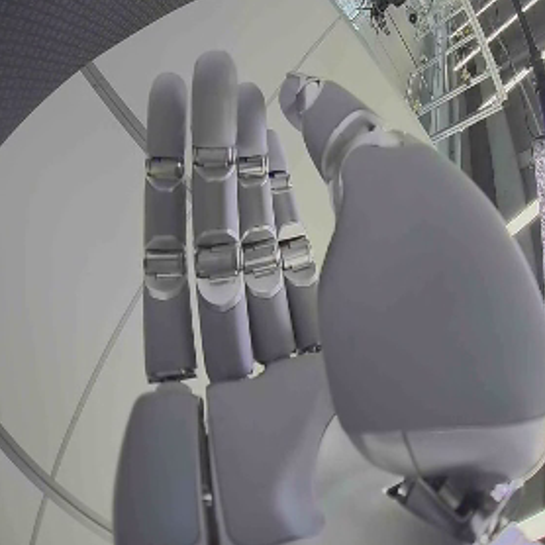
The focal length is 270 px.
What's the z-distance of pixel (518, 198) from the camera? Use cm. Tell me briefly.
Pixel (518, 198) appears at a camera distance of 143.3 cm.

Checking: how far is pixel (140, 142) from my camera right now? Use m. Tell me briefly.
The z-distance from the camera to pixel (140, 142) is 0.905 m.

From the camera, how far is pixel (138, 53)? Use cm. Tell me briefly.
The distance from the camera to pixel (138, 53) is 82.0 cm.

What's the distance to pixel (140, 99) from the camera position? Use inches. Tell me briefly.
Pixel (140, 99) has a depth from the camera of 33.8 in.

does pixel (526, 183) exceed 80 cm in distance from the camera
yes

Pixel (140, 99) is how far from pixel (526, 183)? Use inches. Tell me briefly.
The distance separating pixel (526, 183) and pixel (140, 99) is roughly 102.6 in.

